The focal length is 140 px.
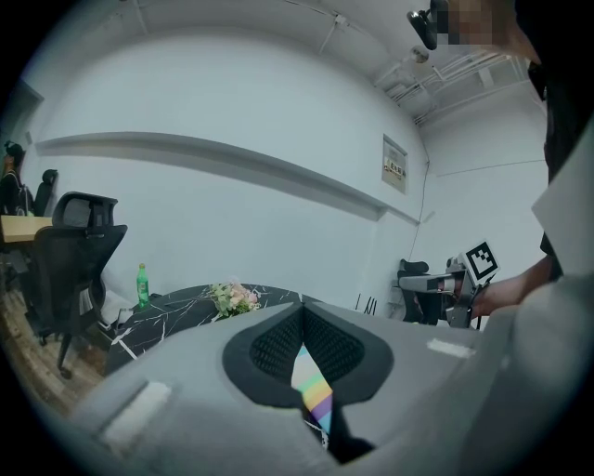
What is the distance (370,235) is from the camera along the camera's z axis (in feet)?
4.307

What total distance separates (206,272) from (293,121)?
121.5cm

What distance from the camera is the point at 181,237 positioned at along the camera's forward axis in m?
0.775

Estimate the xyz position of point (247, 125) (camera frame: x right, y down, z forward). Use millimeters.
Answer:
(-336, -693, 738)

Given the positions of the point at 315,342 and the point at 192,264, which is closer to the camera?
the point at 315,342

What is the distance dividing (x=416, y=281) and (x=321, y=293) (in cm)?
104.0

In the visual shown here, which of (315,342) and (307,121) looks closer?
(315,342)

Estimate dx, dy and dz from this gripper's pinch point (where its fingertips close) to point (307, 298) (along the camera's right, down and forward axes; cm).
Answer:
(3.2, 28.6, 57.6)

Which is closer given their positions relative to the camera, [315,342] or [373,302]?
[315,342]

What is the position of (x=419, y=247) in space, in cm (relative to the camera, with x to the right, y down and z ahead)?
(142.0, 17.2, 136.2)

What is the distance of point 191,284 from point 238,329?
1.076m

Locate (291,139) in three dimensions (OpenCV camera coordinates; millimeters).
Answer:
(-54, -626, 840)

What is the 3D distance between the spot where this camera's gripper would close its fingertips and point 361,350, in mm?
62

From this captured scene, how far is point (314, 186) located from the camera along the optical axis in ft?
3.534

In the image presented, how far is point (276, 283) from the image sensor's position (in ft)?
3.323

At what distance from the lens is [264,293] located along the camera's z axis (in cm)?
64.3

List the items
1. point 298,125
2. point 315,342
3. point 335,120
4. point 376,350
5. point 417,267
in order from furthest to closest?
1. point 417,267
2. point 335,120
3. point 298,125
4. point 315,342
5. point 376,350

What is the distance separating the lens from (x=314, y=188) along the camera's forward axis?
1.080m

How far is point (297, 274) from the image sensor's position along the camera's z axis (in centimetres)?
106.8

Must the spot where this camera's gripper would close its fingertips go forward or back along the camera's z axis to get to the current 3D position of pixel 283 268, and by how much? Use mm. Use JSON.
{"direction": "forward", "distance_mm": 918}

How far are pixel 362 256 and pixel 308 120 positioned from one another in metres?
1.257

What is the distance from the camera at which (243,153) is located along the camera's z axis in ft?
2.660

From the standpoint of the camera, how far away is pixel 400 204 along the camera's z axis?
124.7cm

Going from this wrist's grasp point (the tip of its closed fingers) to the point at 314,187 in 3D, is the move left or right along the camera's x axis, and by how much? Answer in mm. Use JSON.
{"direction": "right", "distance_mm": 105}

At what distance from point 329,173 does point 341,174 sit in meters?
0.106

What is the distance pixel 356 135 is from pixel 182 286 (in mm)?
1811

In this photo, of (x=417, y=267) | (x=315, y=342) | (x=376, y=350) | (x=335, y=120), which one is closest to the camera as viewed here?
(x=376, y=350)
